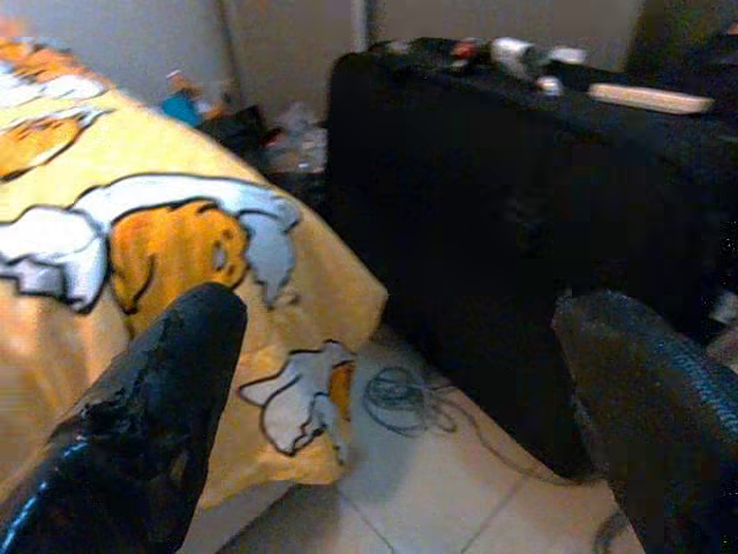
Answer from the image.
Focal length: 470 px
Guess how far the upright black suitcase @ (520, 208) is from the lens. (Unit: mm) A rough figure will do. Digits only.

610

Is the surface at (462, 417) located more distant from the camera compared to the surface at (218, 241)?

Yes.

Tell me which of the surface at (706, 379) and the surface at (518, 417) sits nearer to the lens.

surface at (706, 379)

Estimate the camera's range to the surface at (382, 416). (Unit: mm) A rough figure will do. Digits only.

906

